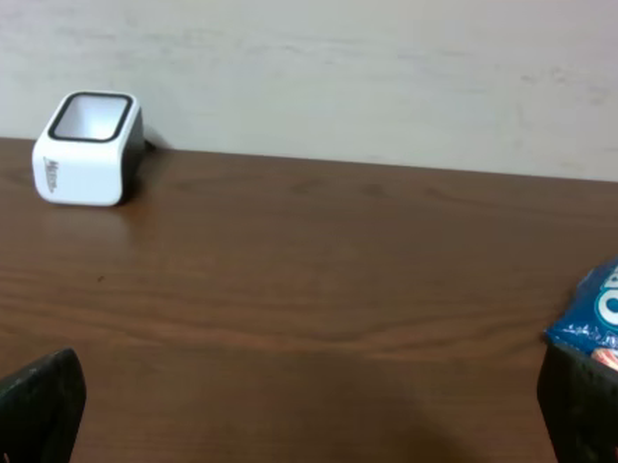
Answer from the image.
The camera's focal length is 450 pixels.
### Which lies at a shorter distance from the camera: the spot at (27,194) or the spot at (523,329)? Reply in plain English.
That would be the spot at (523,329).

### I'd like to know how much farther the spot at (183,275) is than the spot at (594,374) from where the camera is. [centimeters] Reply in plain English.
Depth difference is 30.6 centimeters.

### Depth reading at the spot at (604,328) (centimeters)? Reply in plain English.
33.4 centimeters, roughly.

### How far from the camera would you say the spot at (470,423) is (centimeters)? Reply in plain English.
Roughly 28.3 centimeters from the viewpoint.

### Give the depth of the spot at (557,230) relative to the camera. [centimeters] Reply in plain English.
I'd estimate 50.0 centimeters.

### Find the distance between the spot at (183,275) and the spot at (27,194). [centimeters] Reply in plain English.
Roughly 23.1 centimeters in a straight line.

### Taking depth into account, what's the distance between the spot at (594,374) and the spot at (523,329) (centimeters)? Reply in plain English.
Roughly 30.9 centimeters in a straight line.

